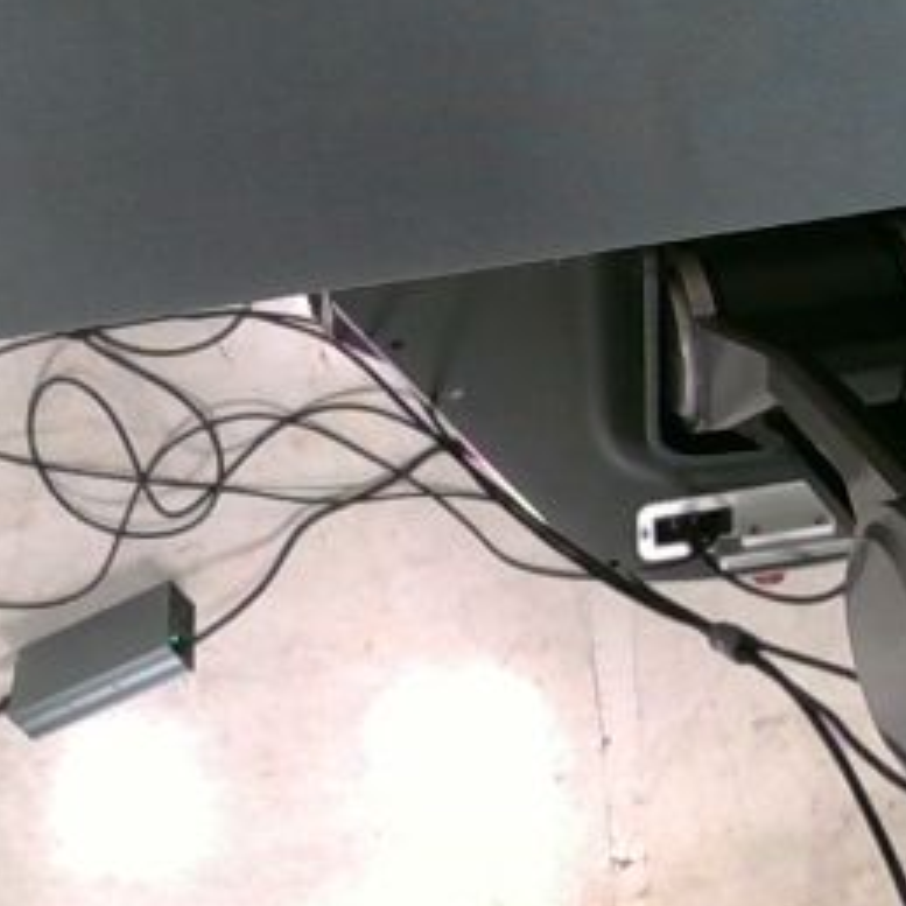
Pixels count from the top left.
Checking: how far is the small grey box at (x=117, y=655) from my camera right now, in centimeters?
138.7cm.
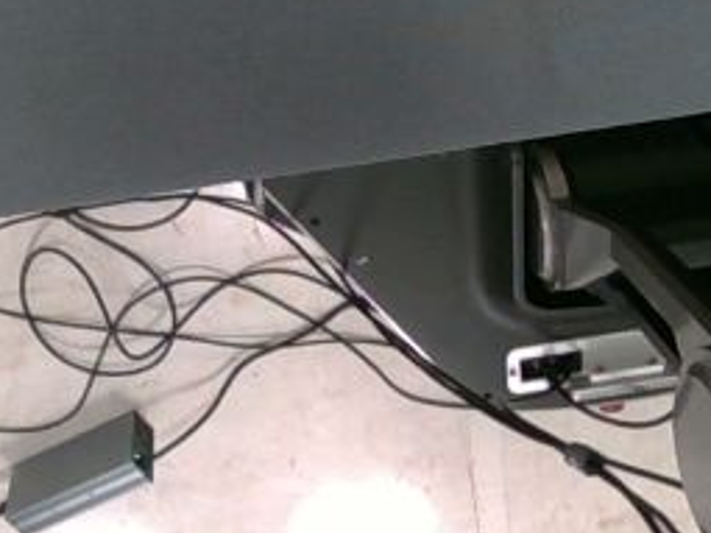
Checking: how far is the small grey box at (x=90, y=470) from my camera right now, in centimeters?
138.9cm.
